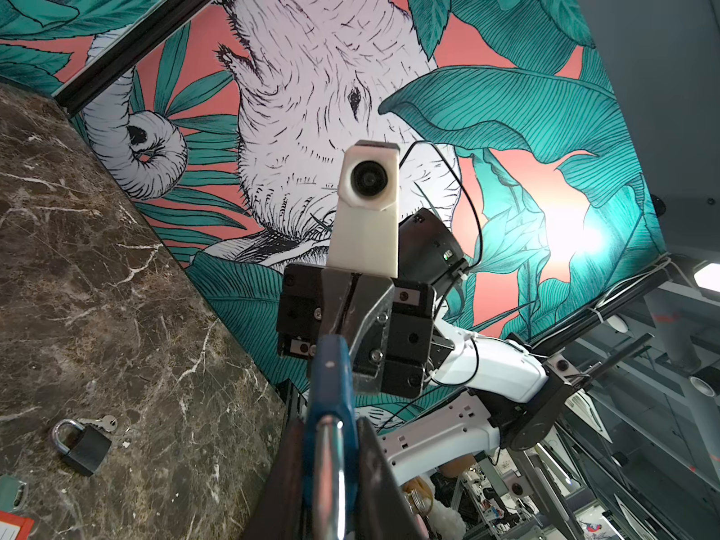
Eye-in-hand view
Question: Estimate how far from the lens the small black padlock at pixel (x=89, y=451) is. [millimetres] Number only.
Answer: 275

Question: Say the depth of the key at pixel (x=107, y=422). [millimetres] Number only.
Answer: 314

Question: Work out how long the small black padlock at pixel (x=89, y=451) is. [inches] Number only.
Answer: 2.0

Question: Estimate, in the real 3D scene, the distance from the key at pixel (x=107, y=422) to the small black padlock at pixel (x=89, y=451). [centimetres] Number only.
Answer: 4.1

